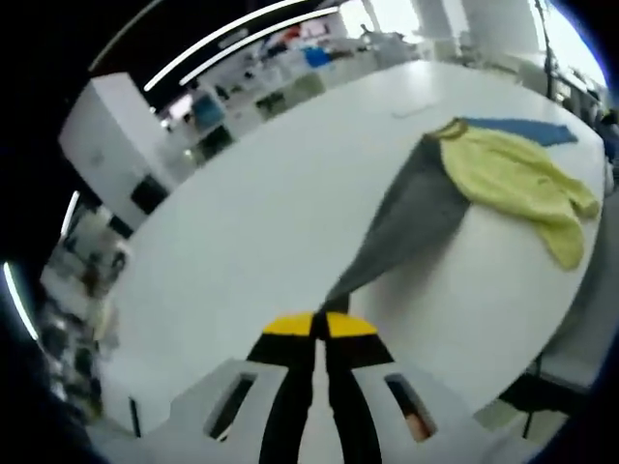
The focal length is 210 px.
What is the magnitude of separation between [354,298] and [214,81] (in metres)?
6.655

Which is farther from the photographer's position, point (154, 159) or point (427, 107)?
point (154, 159)

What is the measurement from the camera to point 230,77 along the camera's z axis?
4424 millimetres

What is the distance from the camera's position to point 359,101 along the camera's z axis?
2.156 ft

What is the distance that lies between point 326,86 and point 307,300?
2384mm

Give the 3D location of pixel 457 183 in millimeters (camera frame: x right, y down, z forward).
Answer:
(232, -72, 279)

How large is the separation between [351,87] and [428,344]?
3.364ft

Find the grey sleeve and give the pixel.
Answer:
(416,217)

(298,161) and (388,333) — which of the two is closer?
(388,333)

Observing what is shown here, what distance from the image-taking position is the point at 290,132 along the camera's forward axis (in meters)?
0.689

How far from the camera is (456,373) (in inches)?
5.73

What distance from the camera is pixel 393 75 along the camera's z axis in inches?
30.16

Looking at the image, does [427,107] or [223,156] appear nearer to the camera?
[427,107]

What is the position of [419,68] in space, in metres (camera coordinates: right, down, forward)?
(0.548, -0.856, 0.761)

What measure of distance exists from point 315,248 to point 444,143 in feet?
1.154

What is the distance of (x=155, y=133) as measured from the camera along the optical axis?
1.937 metres

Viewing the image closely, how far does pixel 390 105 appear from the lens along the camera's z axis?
556 millimetres

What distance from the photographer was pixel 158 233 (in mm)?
698
